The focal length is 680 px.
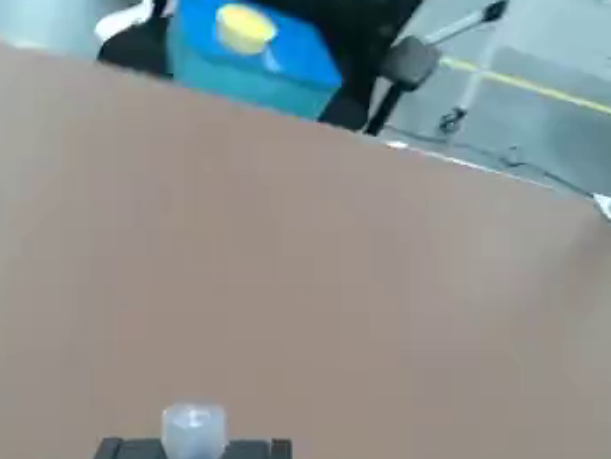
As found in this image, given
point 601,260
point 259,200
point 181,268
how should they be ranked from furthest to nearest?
point 601,260
point 259,200
point 181,268

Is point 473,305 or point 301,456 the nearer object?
point 301,456

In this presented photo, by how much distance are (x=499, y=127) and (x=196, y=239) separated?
2.603 m

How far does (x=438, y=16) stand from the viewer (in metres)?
3.227

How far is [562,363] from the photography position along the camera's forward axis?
0.700 m

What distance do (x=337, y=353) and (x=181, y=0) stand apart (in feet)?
3.494

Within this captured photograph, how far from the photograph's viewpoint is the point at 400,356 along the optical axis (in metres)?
0.614

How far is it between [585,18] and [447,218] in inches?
87.57

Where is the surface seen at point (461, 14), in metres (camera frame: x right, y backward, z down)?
(0.727, -3.344, -1.013)

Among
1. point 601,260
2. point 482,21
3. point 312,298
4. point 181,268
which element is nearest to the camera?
point 181,268

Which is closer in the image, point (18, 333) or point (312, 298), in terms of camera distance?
point (18, 333)

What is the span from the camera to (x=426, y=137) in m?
2.699

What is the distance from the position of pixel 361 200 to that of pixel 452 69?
8.710 ft

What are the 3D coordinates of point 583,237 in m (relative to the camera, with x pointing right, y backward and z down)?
(0.352, -0.903, 0.011)

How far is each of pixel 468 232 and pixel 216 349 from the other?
384 millimetres

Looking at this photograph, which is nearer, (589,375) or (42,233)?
(42,233)

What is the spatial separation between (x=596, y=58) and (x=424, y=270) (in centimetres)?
246.5

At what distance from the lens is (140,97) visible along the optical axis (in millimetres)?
733

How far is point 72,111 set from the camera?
670mm

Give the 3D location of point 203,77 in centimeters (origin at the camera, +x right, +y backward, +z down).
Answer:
(-20.5, -135.4, -30.2)

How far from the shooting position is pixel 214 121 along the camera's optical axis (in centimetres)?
75.7

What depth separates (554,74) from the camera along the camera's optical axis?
3695 millimetres

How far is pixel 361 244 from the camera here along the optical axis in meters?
0.707
